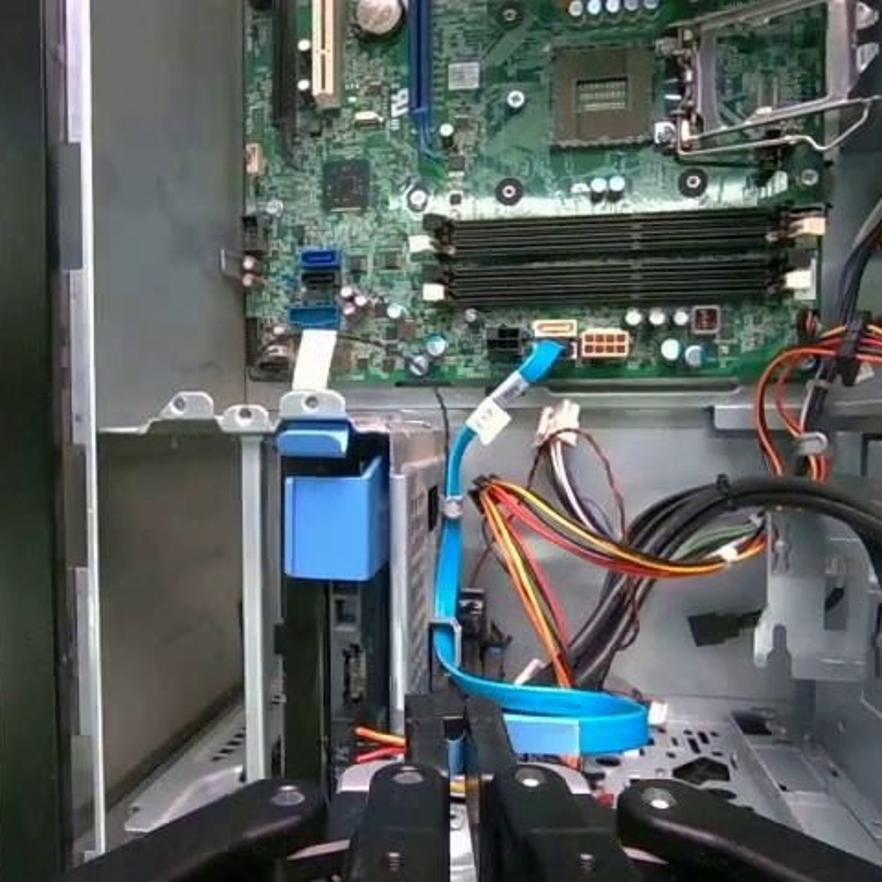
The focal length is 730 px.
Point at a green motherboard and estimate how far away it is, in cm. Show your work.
Pixel: (471, 188)
Opposite edges: (245, 192), (825, 192)
Apparent size = 825 - 245 = 580 px
Real size ≈ 25.0 cm
Depth = focal length * real size / apparent size = 730 * 25.0 / 580 = 31.5 cm
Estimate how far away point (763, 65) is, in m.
0.295
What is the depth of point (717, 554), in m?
0.264
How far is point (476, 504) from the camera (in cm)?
30.2
